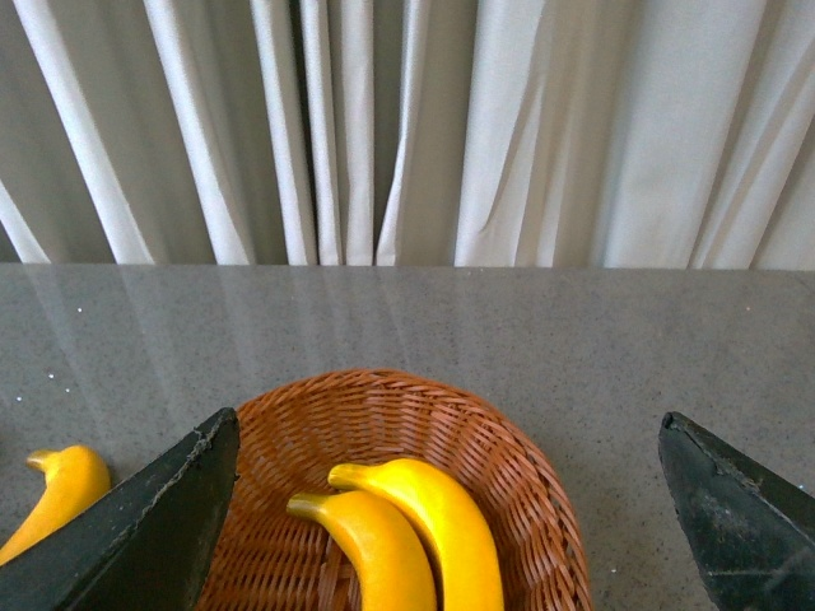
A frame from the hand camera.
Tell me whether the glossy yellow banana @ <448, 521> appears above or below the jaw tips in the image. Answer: In the image, the glossy yellow banana @ <448, 521> is below the jaw tips.
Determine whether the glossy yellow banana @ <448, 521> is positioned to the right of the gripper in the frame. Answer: Yes.
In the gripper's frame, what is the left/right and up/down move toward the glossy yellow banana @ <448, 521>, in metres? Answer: You'd move 0.015 metres to the right and 0.172 metres down.
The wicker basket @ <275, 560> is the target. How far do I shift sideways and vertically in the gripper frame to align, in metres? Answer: To line the gripper up with the wicker basket @ <275, 560> in its own frame, it should move 0.088 metres to the left and 0.214 metres down.
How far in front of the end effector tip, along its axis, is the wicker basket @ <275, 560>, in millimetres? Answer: Something like 112 millimetres.
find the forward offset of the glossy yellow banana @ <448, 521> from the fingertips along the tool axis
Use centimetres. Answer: Estimated 10.9 centimetres.
